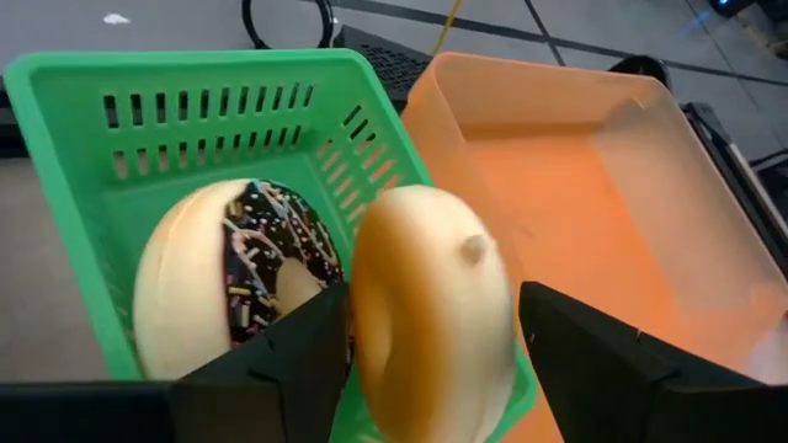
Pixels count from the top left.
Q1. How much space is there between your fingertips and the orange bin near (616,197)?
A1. 29.2cm

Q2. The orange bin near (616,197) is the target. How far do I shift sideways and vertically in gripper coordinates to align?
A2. 17.6cm to the right and 3.7cm down

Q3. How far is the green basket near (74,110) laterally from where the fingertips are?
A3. 10.3cm to the left

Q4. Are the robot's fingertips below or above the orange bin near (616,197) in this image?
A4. below

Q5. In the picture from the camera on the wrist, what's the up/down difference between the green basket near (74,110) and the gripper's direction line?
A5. 4.8cm up

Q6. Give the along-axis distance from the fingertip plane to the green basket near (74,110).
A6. 2.1cm

